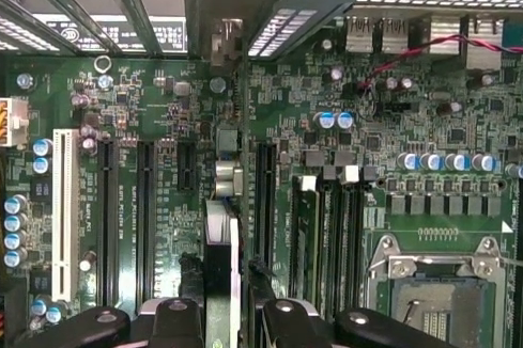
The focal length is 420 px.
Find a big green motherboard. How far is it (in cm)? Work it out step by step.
Pixel: (373, 192)
Endpoints: (9, 167), (517, 205)
Size in pixels = √((517 − 9)² + (205 − 167)²) = 509 px
True size ≈ 27.3 cm
Distance from the camera = focal length × true size ÷ size in pixels = 420 × 27.3 ÷ 509 = 22.5 cm
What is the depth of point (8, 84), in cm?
21.8
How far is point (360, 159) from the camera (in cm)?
22.3
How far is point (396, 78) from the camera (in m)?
0.22
